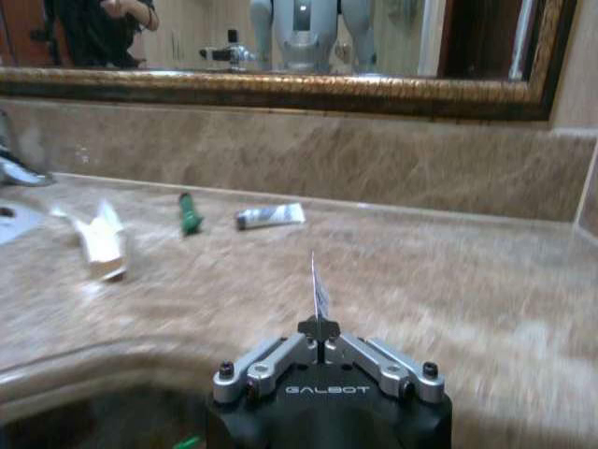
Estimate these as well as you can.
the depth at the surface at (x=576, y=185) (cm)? 52.1 cm or so.
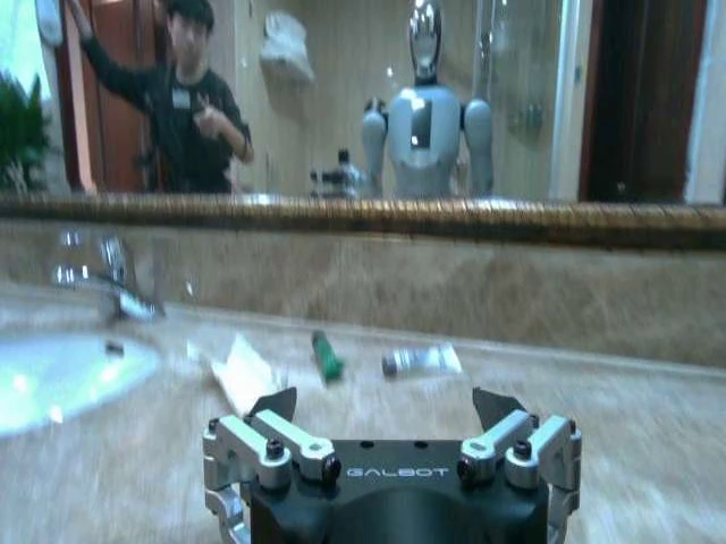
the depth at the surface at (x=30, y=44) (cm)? 138.6 cm or so.
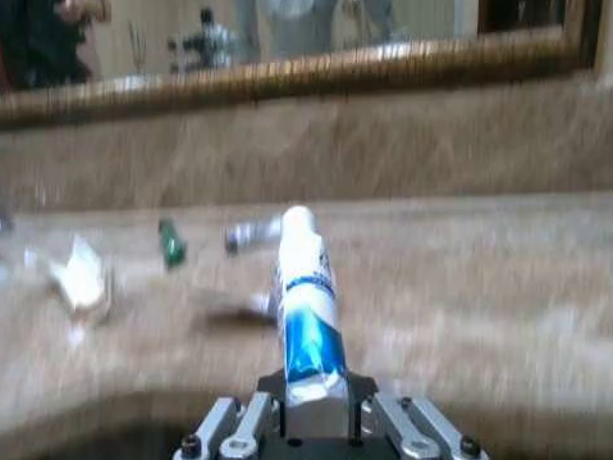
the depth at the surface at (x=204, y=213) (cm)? 73.0 cm or so.
